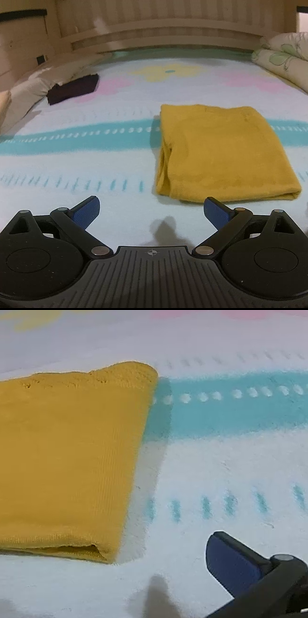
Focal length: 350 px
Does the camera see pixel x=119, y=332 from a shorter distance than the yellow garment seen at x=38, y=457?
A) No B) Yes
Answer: A)
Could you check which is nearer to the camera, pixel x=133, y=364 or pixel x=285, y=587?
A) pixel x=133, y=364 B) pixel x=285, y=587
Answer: B)
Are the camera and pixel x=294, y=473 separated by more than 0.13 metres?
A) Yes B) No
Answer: A)
